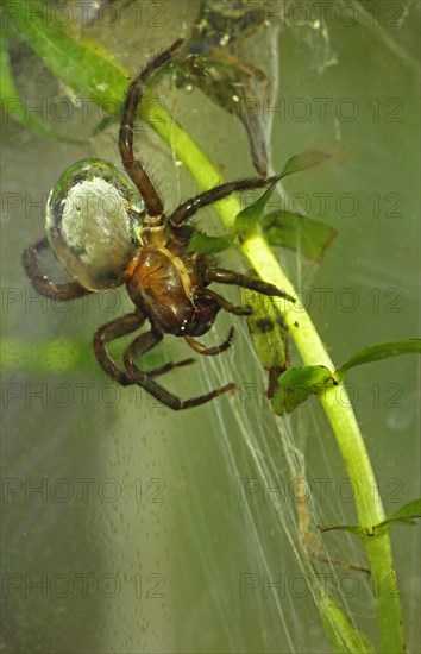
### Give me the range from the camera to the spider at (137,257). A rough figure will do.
Approximately 3 inches

